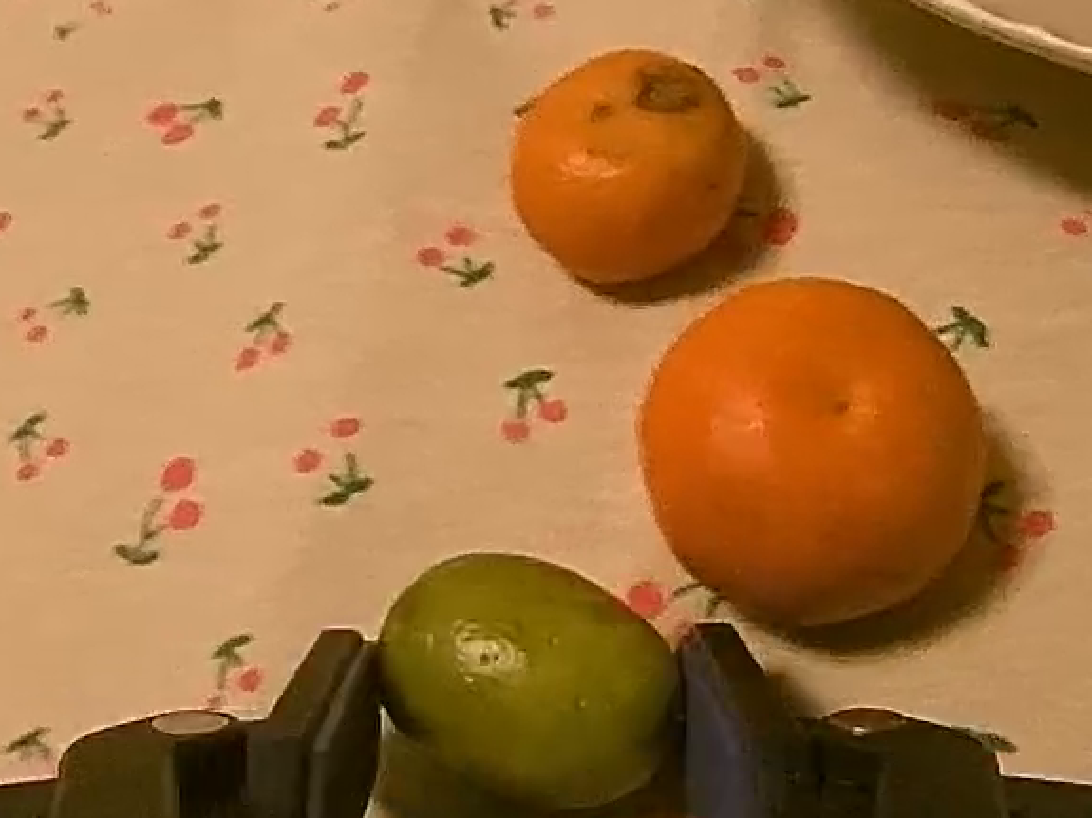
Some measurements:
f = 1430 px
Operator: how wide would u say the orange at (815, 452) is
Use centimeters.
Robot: 4.0 cm.
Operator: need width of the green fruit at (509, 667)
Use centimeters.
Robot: 3.1 cm.
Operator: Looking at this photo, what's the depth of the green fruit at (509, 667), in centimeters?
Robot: 13.0 cm.
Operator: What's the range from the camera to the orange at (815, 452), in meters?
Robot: 0.154 m.
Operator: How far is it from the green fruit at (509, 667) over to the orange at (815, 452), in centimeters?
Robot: 4.5 cm.
